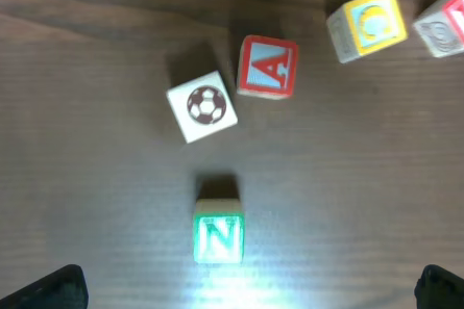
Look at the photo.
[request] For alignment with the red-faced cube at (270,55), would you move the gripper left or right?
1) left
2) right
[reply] 2
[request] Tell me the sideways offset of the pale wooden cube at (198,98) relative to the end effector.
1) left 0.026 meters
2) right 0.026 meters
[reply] 1
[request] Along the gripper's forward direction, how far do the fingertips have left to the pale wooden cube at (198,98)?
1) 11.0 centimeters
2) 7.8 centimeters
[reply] 1
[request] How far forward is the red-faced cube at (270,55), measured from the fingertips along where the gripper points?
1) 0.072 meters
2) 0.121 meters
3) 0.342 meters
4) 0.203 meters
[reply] 2
